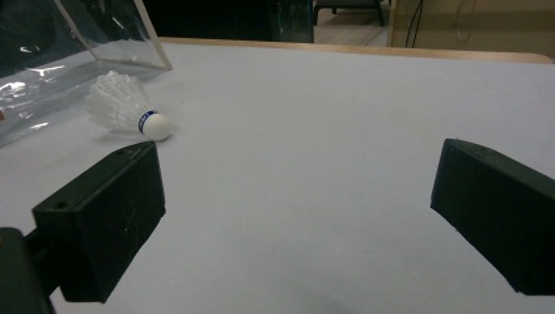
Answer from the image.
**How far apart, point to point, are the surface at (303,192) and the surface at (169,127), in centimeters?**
Approx. 15.2 cm

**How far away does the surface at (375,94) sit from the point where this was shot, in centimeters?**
Approx. 30.3 cm

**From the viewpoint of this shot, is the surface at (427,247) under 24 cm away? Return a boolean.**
True

